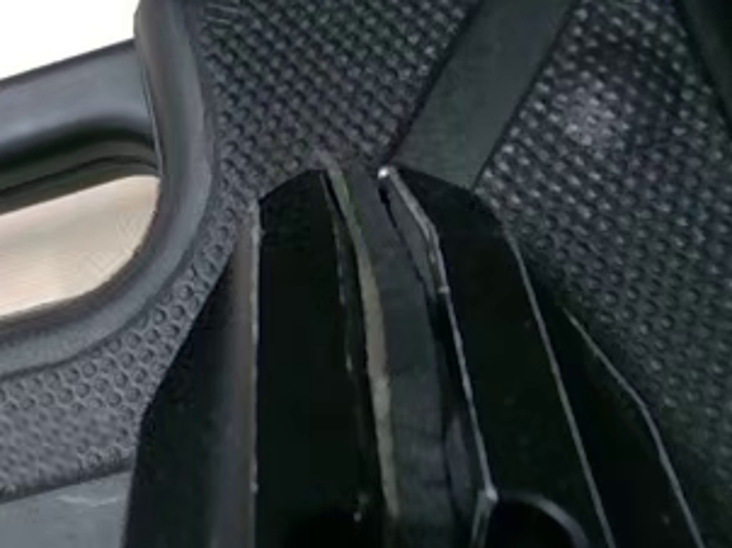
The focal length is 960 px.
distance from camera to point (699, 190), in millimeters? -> 96 millimeters.
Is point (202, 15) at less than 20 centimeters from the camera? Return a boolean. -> True
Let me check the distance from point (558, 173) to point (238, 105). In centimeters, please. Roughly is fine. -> 4 centimeters.
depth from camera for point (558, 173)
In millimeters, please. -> 98 millimeters.
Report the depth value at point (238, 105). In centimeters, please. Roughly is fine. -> 11 centimeters.
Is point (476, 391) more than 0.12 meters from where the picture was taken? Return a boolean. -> False
